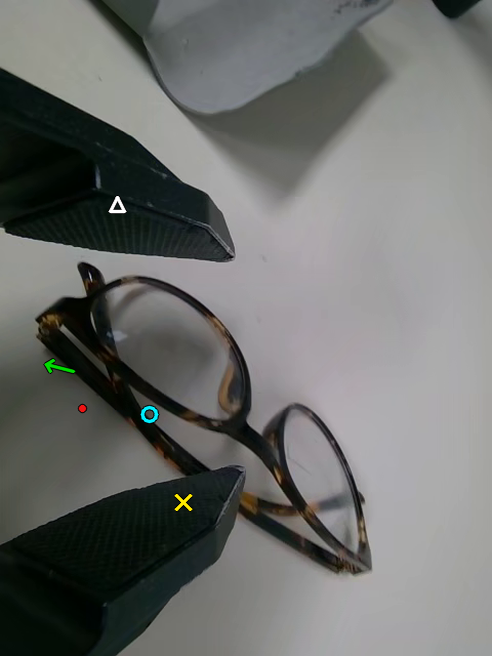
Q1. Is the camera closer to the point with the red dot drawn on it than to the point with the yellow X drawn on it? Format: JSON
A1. {"estimate": false}

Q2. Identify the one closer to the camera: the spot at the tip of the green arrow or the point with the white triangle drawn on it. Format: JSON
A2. {"estimate": "point with the white triangle drawn on it"}

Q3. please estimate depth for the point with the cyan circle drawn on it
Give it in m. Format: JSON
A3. {"estimate_m": 0.124}

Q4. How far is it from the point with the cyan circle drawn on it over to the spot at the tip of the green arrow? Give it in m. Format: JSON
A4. {"estimate_m": 0.033}

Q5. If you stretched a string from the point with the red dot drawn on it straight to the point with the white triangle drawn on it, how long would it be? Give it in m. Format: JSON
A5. {"estimate_m": 0.070}

